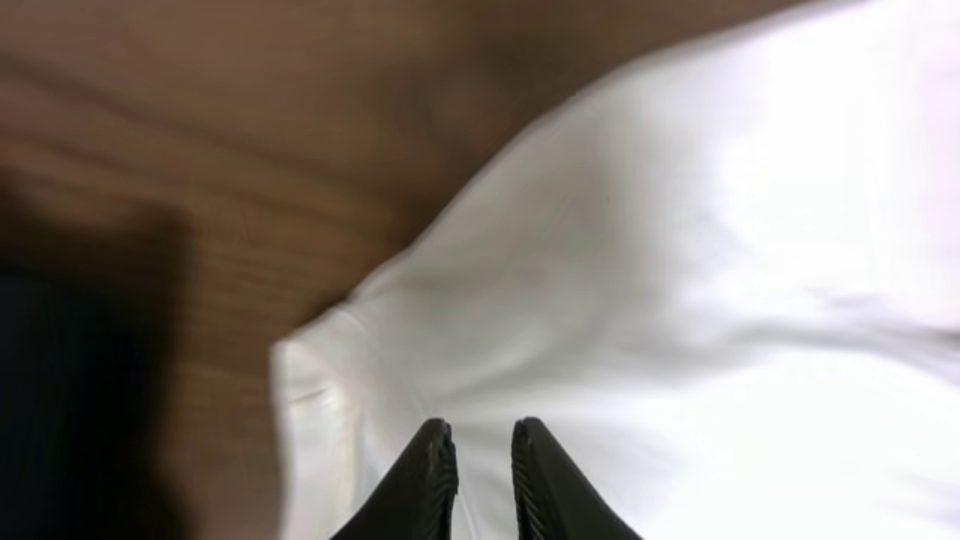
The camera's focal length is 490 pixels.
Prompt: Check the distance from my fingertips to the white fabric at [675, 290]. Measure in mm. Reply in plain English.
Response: About 110 mm from the white fabric.

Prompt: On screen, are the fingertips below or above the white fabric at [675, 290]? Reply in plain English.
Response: The fingertips appear below the white fabric at [675, 290] in the image.

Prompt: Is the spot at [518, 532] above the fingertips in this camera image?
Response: No.

